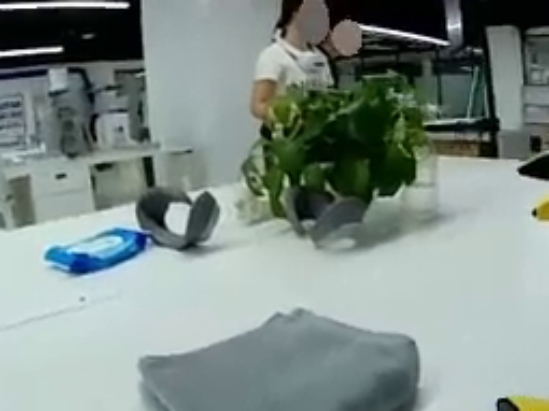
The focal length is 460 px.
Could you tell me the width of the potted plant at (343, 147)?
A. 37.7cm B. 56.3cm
A
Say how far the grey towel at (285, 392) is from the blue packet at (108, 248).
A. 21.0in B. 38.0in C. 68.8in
A
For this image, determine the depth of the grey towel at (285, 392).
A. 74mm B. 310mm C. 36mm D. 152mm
B
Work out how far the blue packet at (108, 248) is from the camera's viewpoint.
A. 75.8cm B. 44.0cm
A
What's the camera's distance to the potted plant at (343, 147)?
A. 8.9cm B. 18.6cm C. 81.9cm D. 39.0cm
C
